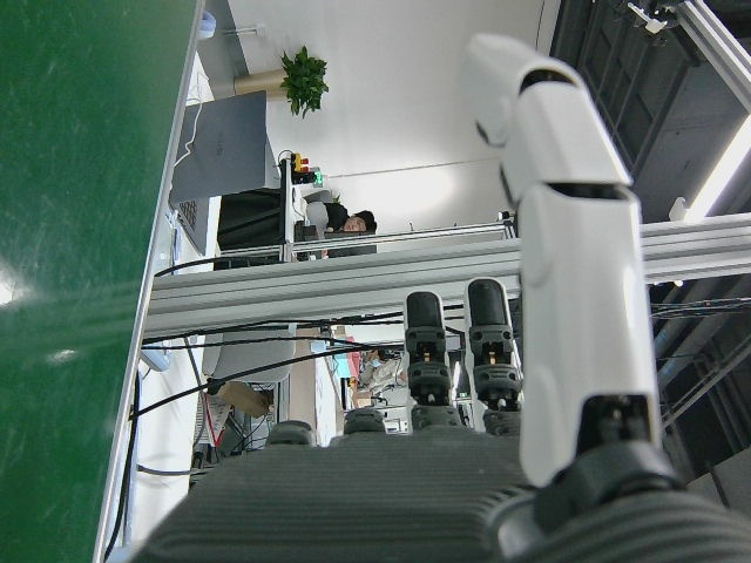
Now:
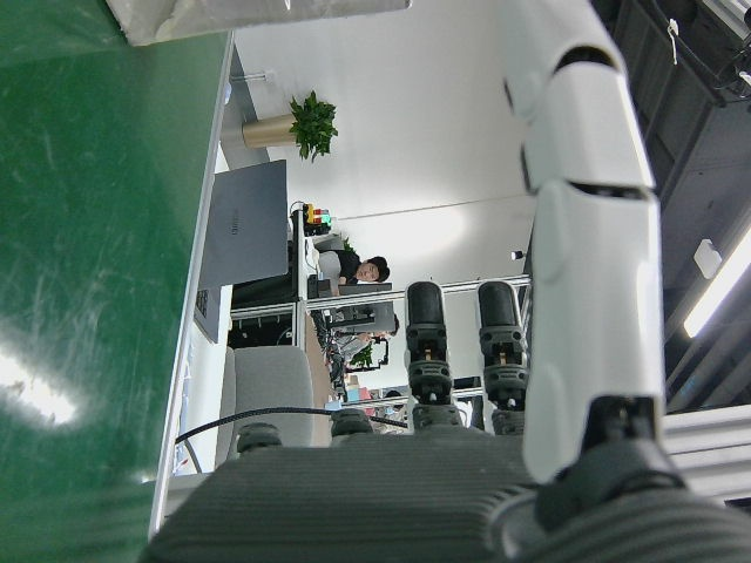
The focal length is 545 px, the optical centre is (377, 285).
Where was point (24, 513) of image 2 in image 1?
[86, 180]
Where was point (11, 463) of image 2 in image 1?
[80, 151]
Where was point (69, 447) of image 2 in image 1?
[106, 167]
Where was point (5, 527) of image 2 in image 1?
[78, 179]
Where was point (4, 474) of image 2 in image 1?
[77, 153]
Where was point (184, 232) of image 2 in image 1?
[172, 92]
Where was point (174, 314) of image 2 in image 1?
[164, 140]
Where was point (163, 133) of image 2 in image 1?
[156, 19]
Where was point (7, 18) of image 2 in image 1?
out of view
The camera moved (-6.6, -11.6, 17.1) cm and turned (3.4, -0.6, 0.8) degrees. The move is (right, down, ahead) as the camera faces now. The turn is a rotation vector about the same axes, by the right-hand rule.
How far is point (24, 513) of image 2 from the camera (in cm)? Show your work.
Same point in image 1: (86, 180)
Lens distortion: small
With the camera's turn undone = (86, 180) rotated by (-3.4, 0.6, -0.8) degrees = (95, 218)
Parallax in y = 218 − 513 = -295 px
Pixels from centre = 218 − 285 = -67 px
Depth = (focal length × move down − pixels from centre × move ahead) / parallax = (545 × (-11.6) − (-67) × 17.1) / (-295) = (-6322 − (-1145.7)) / (-295) = -5176.3 / (-295) = 17.5 cm
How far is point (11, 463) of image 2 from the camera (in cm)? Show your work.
Same point in image 1: (80, 151)
Lens distortion: small
With the camera's turn undone = (80, 151) rotated by (-3.4, 0.6, -0.8) degrees = (89, 190)
Parallax in y = 190 − 463 = -273 px
Pixels from centre = 190 − 285 = -95 px
Depth = (focal length × move down − pixels from centre × move ahead) / parallax = (545 × (-11.6) − (-95) × 17.1) / (-273) = (-6322 − (-1624.5)) / (-273) = -4697.5 / (-273) = 17.2 cm
